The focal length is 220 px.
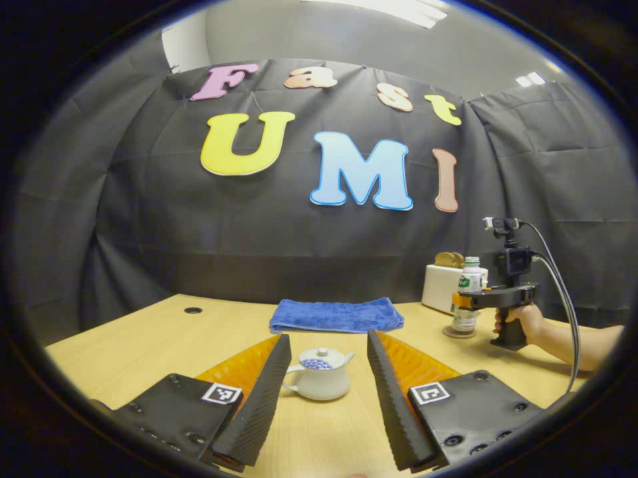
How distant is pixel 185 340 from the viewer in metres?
0.35

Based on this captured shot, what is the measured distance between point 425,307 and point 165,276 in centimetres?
101.0

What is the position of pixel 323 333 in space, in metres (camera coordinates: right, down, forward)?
(0.011, 0.271, 0.488)

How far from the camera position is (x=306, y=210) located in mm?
706

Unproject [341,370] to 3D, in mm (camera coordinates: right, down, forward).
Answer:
(30, 202, 236)

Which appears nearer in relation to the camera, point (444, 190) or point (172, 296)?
point (172, 296)

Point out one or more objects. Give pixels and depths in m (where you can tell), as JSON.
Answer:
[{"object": "small white teapot", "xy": [319, 380], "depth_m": 0.222}, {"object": "table", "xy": [166, 338], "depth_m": 0.340}, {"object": "folded blue towel", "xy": [334, 315], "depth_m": 0.553}, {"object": "bottle", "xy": [467, 285], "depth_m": 0.412}, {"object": "forearm", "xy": [585, 342]}, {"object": "coaster", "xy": [458, 334], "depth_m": 0.398}]

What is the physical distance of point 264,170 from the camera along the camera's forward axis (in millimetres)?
697

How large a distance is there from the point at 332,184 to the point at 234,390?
716mm

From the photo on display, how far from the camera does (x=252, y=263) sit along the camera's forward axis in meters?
0.69

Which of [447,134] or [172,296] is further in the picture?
[447,134]

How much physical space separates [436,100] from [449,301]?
119.9 centimetres

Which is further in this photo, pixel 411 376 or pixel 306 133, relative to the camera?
pixel 306 133

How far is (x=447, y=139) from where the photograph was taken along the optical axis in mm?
808

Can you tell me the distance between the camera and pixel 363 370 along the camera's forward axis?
310 millimetres

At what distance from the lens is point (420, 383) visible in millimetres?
67

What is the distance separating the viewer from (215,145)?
67.6 cm

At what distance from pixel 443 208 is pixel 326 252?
1.763 ft
